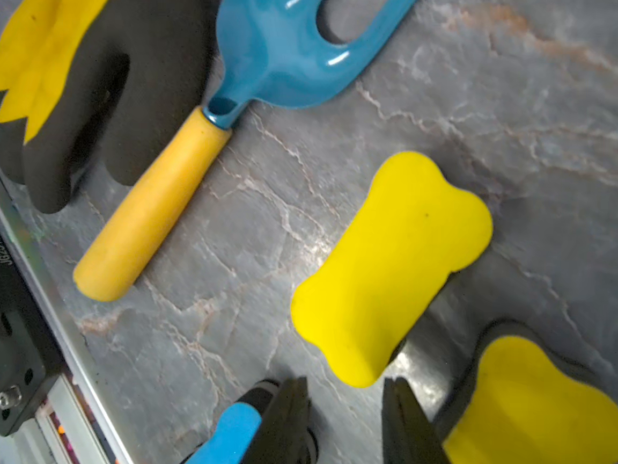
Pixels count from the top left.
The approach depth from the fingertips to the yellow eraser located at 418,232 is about 0.03 metres.
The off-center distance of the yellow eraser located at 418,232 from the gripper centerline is 0.02 metres to the right.
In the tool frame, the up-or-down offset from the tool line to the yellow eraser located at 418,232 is 0.03 metres up.
